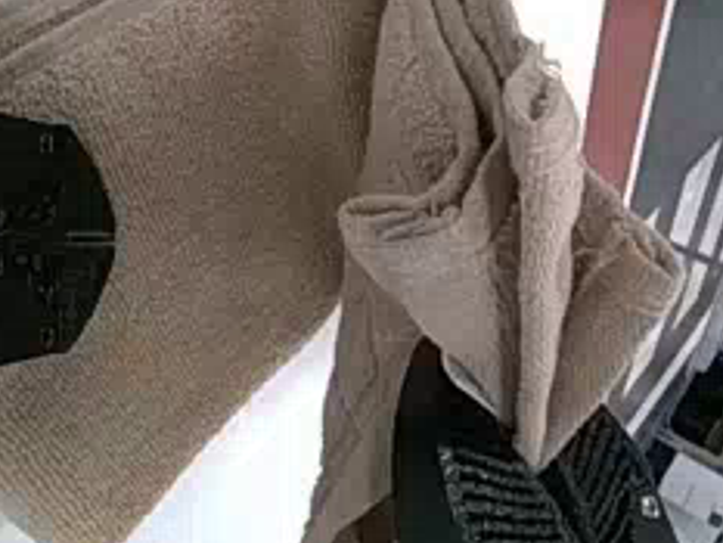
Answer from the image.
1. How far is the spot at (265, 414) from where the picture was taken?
34.1cm.
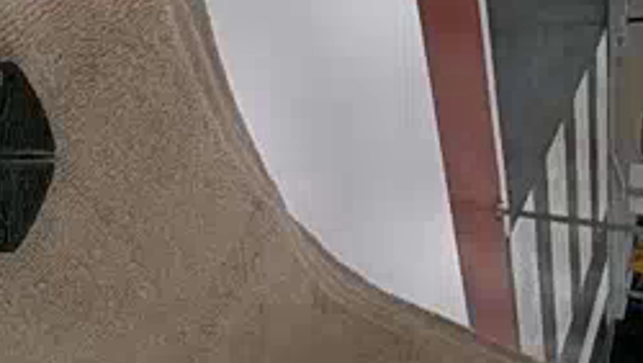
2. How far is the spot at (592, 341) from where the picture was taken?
683.7cm.
